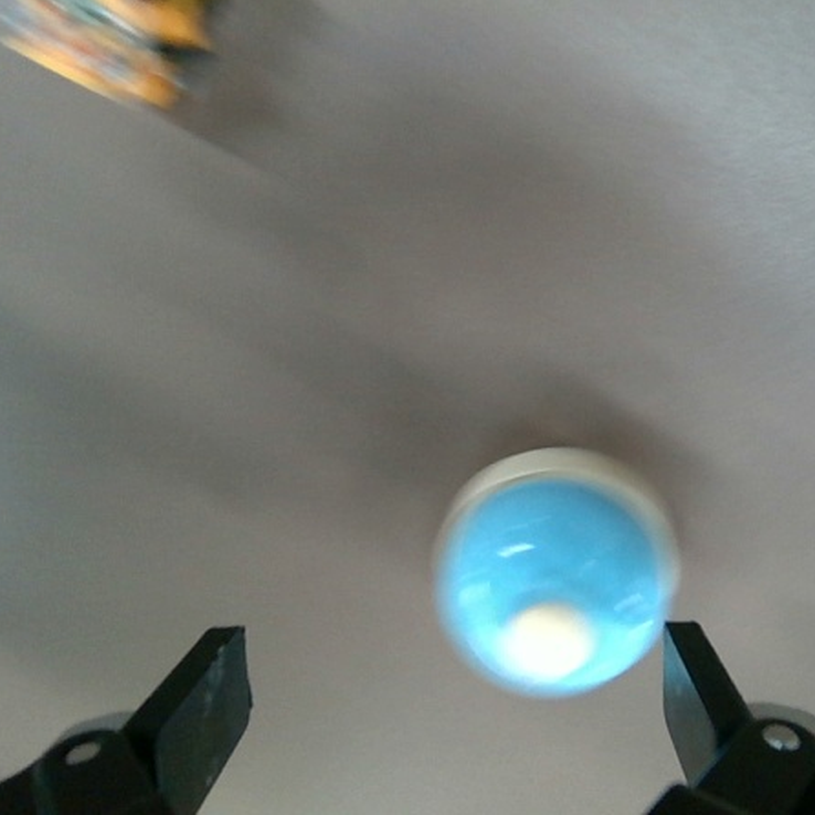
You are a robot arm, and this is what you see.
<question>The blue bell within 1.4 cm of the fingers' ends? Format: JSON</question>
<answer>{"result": false}</answer>
